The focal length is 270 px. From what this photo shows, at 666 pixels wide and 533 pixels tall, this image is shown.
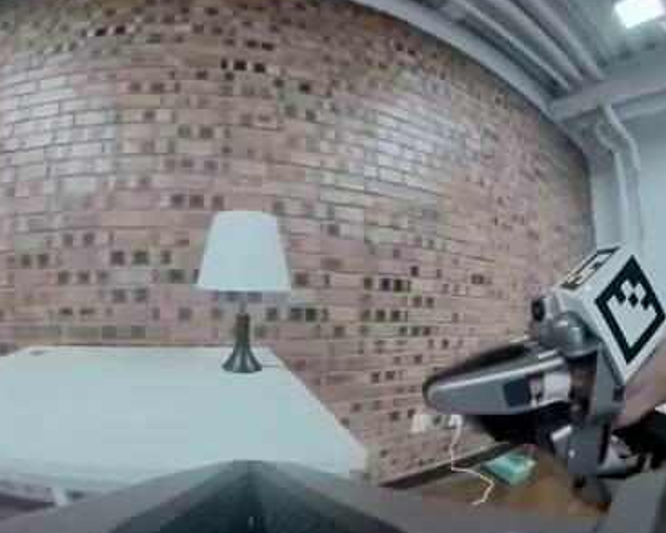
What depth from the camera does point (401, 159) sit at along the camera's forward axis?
116.8 cm

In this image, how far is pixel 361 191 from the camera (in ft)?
3.491

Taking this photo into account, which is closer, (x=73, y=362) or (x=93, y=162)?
(x=73, y=362)

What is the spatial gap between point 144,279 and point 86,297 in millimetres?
200

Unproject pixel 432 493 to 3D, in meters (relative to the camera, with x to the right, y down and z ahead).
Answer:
(0.569, 1.059, 1.098)

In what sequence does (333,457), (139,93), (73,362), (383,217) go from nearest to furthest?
(333,457) < (73,362) < (139,93) < (383,217)

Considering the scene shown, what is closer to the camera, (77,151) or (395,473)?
(77,151)

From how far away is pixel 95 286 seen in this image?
24.63 inches

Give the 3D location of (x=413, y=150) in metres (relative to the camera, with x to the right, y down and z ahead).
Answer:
(0.354, -0.494, 1.207)

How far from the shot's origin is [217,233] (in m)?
0.539

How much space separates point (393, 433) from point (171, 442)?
1099mm

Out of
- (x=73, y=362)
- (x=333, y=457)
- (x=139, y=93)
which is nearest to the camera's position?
(x=333, y=457)

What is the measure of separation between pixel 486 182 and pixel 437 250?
0.541 m

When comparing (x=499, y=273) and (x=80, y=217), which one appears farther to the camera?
(x=499, y=273)

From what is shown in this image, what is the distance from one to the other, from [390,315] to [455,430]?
787mm

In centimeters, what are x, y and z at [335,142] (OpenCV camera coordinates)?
(2.4, -45.7, 103.2)

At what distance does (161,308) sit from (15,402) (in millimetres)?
511

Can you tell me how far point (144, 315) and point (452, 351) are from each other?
4.217ft

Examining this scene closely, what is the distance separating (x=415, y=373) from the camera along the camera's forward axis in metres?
1.150

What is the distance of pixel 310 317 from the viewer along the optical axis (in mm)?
940

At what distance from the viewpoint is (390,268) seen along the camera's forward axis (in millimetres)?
1103

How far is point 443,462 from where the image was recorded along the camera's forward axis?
4.109ft

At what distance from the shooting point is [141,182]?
2.350ft
